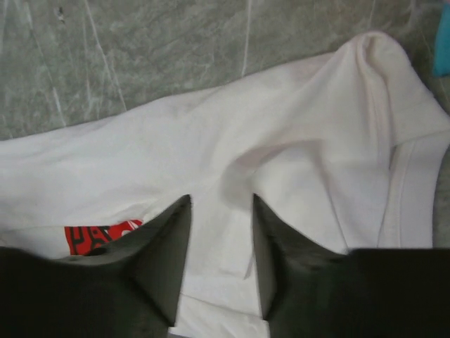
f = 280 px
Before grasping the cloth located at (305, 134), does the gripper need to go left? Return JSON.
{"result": false}

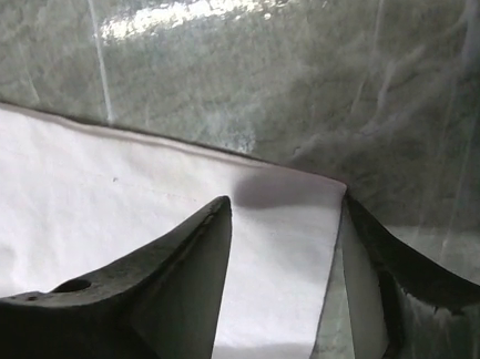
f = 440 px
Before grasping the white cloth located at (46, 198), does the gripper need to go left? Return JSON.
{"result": true}

